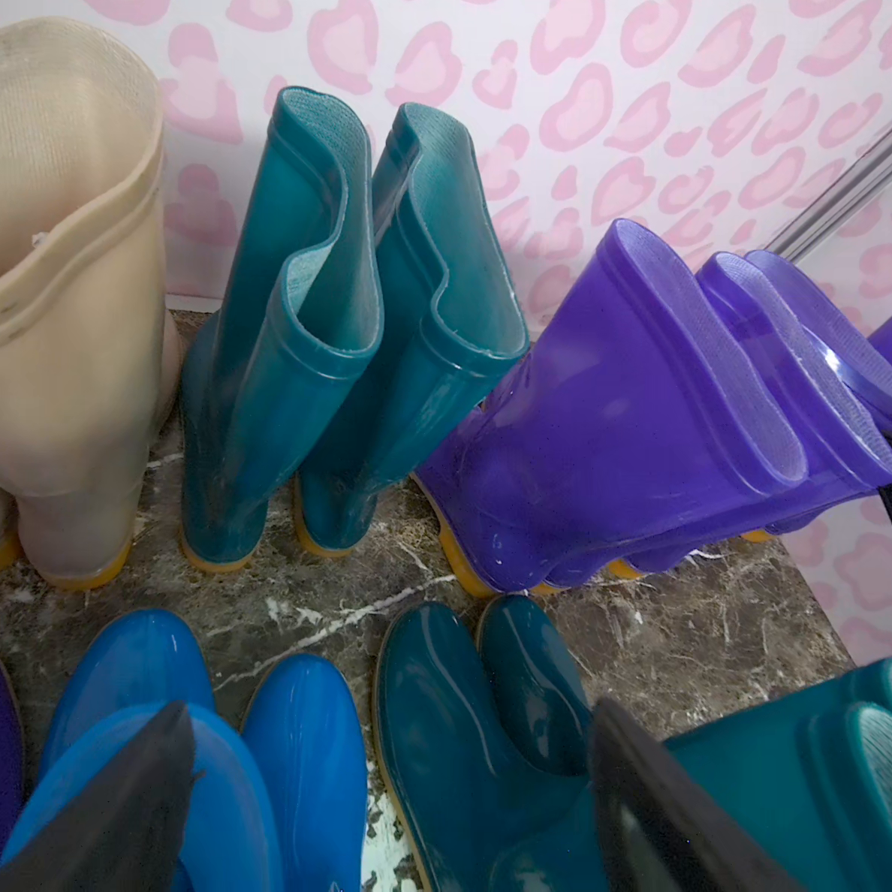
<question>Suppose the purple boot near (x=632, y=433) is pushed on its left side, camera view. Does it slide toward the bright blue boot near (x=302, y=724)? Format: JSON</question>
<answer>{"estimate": "no"}</answer>
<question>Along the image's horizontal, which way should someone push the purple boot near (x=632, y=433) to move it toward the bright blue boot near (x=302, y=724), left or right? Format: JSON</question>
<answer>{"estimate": "left"}</answer>
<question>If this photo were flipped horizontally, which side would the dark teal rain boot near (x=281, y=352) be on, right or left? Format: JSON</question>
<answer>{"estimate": "right"}</answer>
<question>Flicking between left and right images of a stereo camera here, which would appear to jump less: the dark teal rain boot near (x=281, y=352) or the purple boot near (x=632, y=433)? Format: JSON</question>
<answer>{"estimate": "the purple boot"}</answer>
